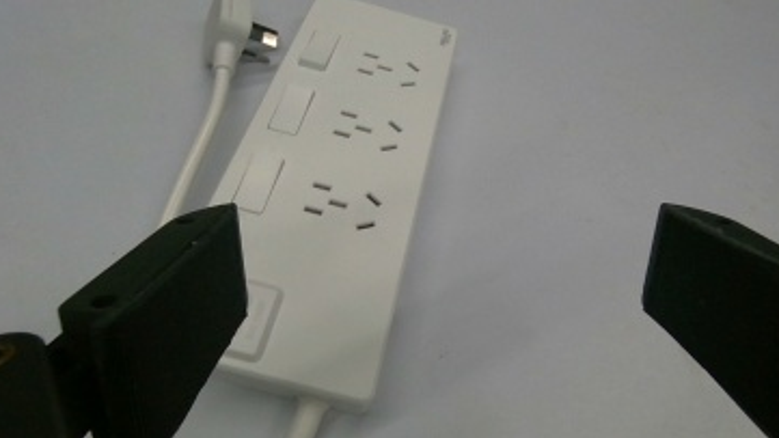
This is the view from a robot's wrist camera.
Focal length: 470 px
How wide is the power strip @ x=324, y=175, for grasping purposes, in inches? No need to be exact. around 3 in
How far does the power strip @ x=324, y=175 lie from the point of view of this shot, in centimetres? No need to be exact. around 21 cm
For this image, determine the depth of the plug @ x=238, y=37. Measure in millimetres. around 240 mm
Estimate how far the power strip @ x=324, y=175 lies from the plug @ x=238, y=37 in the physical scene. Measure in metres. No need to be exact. around 0.09 m
